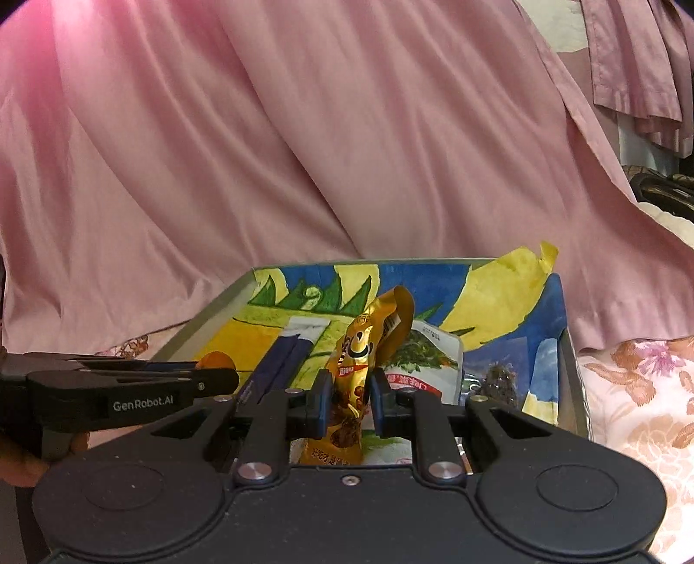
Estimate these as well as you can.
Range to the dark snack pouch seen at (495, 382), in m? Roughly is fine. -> 0.20 meters
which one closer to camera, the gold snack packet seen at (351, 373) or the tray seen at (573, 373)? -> the gold snack packet
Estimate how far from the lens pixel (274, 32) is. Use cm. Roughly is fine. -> 25 centimeters
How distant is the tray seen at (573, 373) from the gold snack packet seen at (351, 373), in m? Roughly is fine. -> 0.14 meters
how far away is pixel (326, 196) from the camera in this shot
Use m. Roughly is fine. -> 0.35 meters
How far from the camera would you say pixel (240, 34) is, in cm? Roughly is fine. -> 25 centimeters
